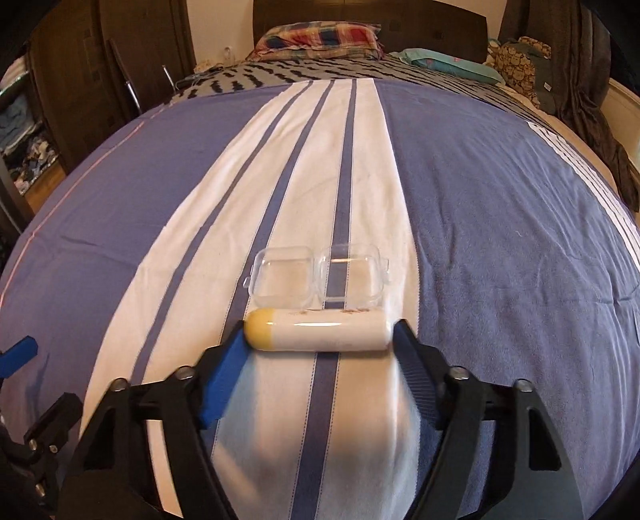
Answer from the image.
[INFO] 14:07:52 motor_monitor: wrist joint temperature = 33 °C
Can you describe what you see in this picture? My black gripper with blue-lined fingers reaches over a bed with a blue and white striped cover, where an open clear plastic case and a white tube with a yellow end lie, with several pillows near the dark headboard.
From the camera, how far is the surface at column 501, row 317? Approx. 11.3 centimetres.
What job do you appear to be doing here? I seem to be picking up or placing a white tube with a yellow end beside a small clear plastic case on a bed.
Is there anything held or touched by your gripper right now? A white tube with a yellow end is between or just beyond my fingertips, but I can't tell for sure whether they are touching it.
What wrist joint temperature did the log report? The log reported a wrist joint temperature of 33 °C.
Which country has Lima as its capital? Peru
